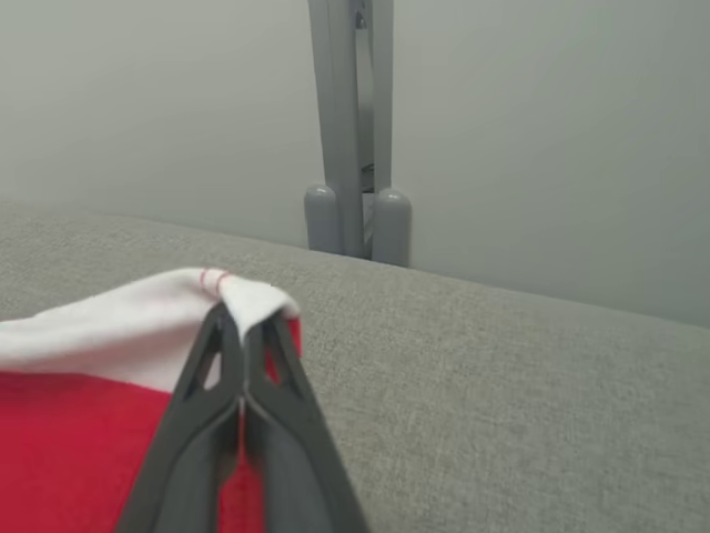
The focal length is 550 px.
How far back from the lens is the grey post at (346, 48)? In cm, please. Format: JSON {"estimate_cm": 49.3}
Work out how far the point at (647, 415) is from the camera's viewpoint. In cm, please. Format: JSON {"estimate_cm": 24.8}
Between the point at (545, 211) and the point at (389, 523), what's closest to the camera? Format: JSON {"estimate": "point at (389, 523)"}
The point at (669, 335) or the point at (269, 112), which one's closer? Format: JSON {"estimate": "point at (669, 335)"}
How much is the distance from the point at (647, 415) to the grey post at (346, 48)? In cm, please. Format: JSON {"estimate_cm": 37.4}
